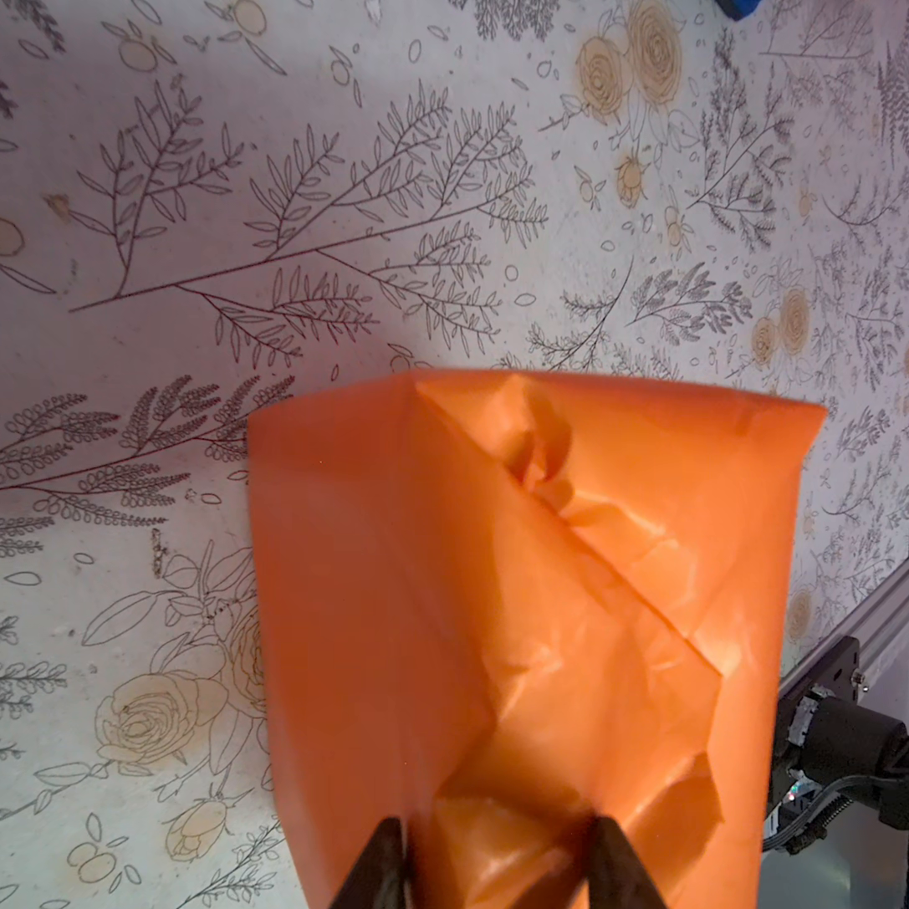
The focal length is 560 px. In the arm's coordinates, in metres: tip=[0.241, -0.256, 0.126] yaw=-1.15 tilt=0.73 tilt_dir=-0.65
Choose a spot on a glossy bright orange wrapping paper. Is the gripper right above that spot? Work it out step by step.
Glossy bright orange wrapping paper: pixel (524, 541)
Going straight down, the gripper lands at: (502, 839)
Error right in the image ≈ -0.007 m (as if seen from straight overhead; perspective puts the point's pixel right of the landing spot)
Error up in the image ≈ 0.050 m
Image right, in the arm's axes = (cos(yaw), sin(yaw)) = (cos(-1.15), sin(-1.15)) = (0.408, -0.913)
Image up, in the arm's axes = (-sin(yaw), cos(yaw)) = (0.913, 0.408)
Move = error right × image right + error up × image up = -0.007 × (0.408, -0.913) + 0.050 × (0.913, 0.408) = (0.043, 0.027) m
Goal = tip + move = (0.241, -0.256) + (0.043, 0.027) = (0.284, -0.229) m
Length of the move = √(0.043² + 0.027²) = 0.051 m
Lined up (within 0.02 m)? 0.051 ≥ 0.02, so no
